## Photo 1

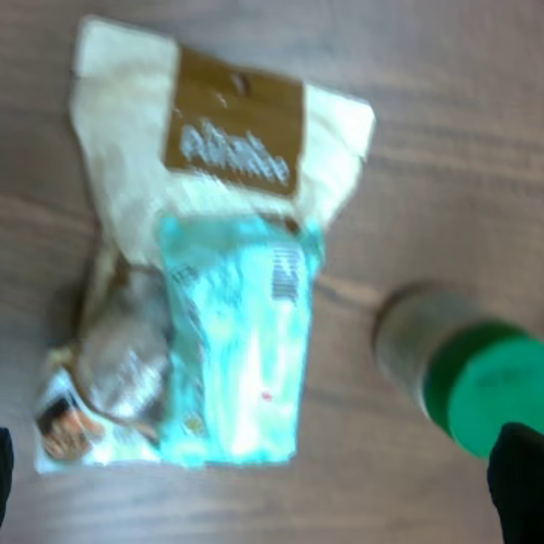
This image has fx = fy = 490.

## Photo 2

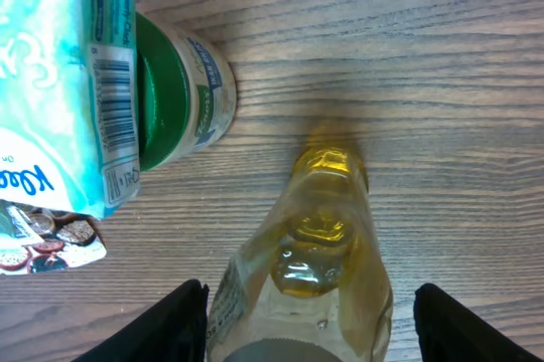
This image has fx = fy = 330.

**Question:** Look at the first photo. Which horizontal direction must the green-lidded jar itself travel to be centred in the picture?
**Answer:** left

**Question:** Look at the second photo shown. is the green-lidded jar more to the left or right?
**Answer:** left

